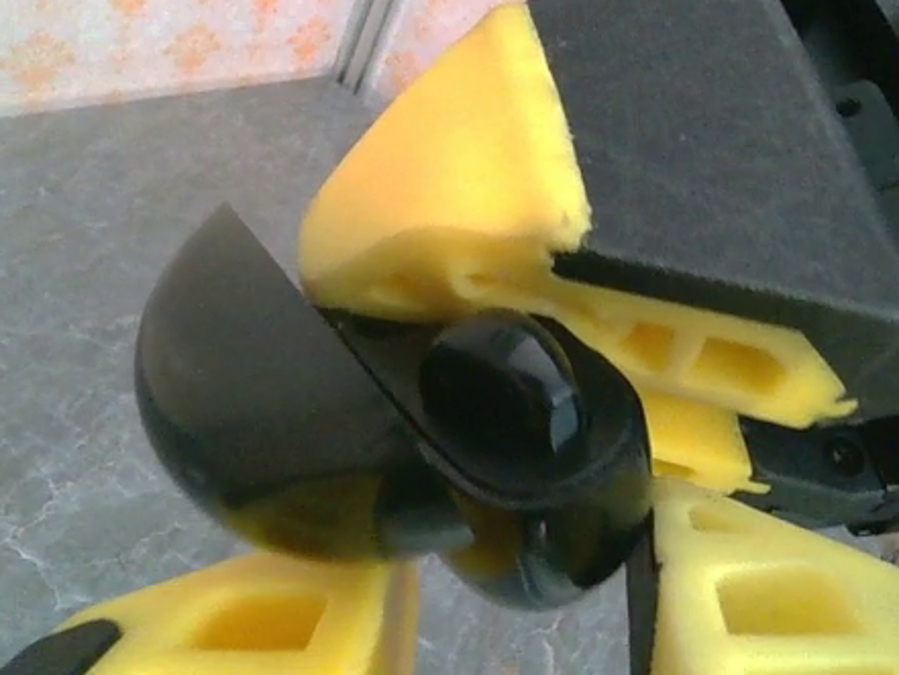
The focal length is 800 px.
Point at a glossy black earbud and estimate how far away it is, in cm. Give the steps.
Pixel: (482, 441)
Edges: (139, 339), (647, 516)
Size in the image = √((647 - 139)² + (516 - 339)²) = 538 px
Physical size ≈ 4.9 cm
Depth = focal length · physical size / size in the image = 800 · 4.9 / 538 = 7.3 cm
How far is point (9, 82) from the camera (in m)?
0.610
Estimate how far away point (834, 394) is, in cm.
8.5
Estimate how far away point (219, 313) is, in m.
0.071
